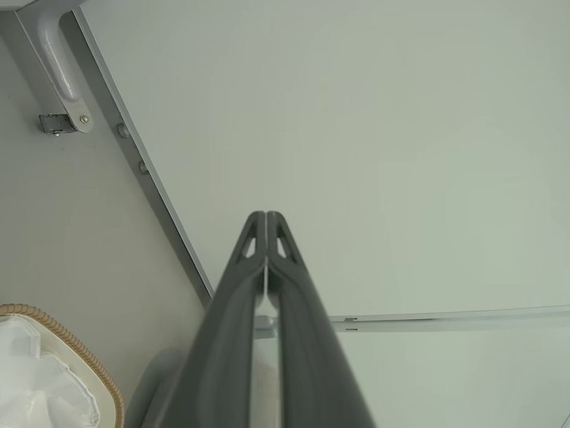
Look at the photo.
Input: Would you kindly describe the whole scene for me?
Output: Two grey gripper fingers point into the view from the bottom, in front of a large, plain, pale surface with metal-coloured edging. At the upper left there is a grey bracket or handle-like part beside a grey surface. At the lower left, part of a rounded object with a tan, ridged rim and a white, crinkled lining is visible.
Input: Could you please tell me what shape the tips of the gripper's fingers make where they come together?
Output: A narrow, tapering point
Input: Is the surface at (x=87, y=226) less than 12 inches from the camera?
Output: No.
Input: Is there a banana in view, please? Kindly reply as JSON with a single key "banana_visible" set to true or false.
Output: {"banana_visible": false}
Input: Compute the depth of the basket seen at (x=49, y=323) in camera coordinates. Answer in a sentence.
Output: The z-distance from the camera to the basket seen at (x=49, y=323) is 12.5 inches.
Input: How far is the surface at (x=404, y=43) located from the basket seen at (x=49, y=323)? Answer in a sentence.
Output: The basket seen at (x=49, y=323) lies at a distance from the surface at (x=404, y=43) of about 25.3 inches.
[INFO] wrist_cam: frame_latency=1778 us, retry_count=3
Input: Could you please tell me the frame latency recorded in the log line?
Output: The recorded frame latency is 1778 us.
Input: Okay, the surface at (x=404, y=43) versus the surface at (x=522, y=348): which one's closer to the camera? Answer in a sentence.
Output: Looking at the surface at (x=404, y=43) and the surface at (x=522, y=348), what sits nearer the lens is the surface at (x=404, y=43).
